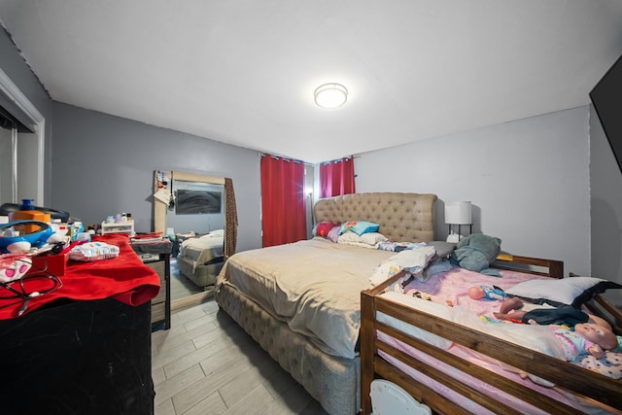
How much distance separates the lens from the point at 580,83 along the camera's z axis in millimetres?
1667

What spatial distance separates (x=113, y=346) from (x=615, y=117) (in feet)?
9.54

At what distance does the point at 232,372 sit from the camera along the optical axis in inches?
62.2

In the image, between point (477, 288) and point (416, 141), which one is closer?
point (477, 288)

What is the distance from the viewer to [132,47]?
4.33 feet

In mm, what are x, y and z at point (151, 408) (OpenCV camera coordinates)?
(-631, 794, 768)

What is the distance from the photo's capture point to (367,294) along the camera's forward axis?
3.67ft

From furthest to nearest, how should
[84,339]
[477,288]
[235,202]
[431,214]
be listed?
[235,202] > [431,214] > [477,288] > [84,339]

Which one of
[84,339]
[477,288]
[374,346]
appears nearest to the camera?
[84,339]

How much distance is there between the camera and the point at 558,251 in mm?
2148

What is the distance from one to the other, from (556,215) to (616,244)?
0.62m

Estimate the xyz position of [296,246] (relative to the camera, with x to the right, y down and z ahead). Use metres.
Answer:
(-0.21, 0.58, 2.90)

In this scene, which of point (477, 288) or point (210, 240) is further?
point (210, 240)

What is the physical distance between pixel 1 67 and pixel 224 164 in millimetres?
2051

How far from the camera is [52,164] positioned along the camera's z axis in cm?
198

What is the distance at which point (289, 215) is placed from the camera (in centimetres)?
406

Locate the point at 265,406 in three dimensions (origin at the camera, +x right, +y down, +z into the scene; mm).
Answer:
(-305, 1346, 1314)

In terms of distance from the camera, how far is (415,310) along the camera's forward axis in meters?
0.96

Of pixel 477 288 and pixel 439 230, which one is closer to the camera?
pixel 477 288

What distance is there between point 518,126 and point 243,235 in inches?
162

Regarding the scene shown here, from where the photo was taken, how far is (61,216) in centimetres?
153

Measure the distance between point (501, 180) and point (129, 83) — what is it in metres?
4.10

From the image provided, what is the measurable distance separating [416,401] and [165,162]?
342 centimetres
